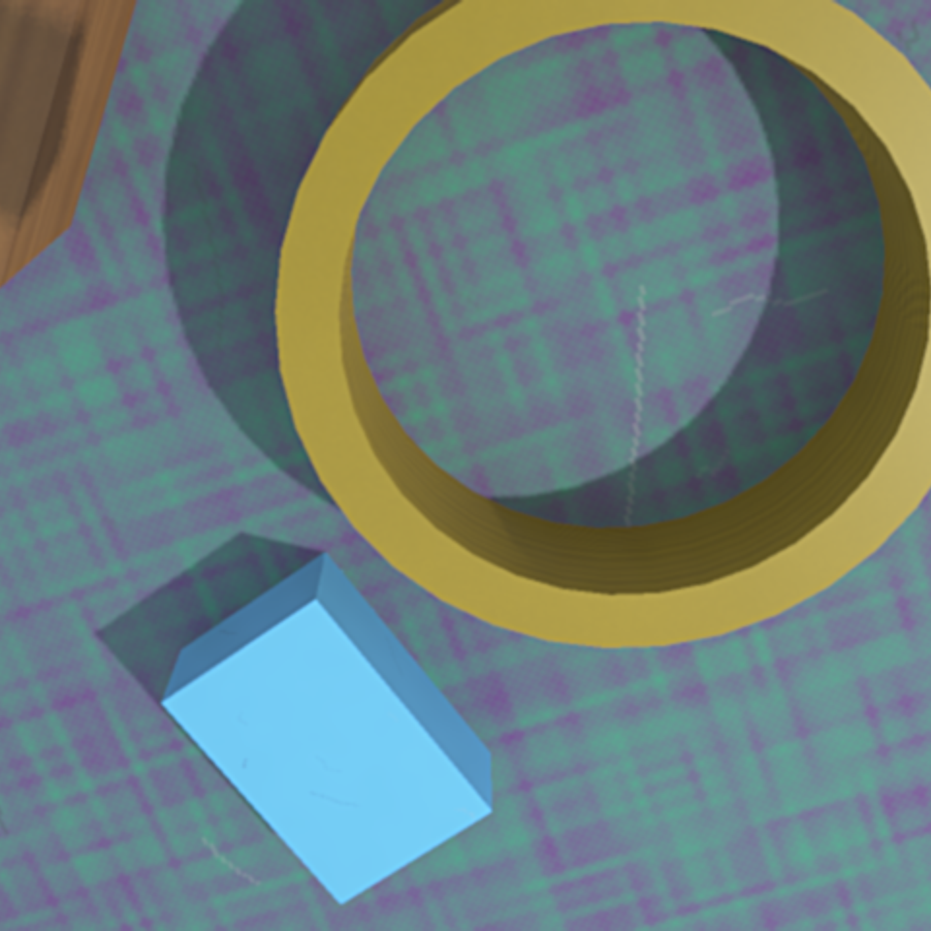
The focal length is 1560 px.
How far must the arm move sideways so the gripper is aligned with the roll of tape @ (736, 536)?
4.2 centimetres right
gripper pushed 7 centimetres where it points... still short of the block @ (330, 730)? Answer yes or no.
Yes
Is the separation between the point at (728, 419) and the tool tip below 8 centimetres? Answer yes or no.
No
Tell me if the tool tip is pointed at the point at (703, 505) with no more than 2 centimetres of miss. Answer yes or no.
No
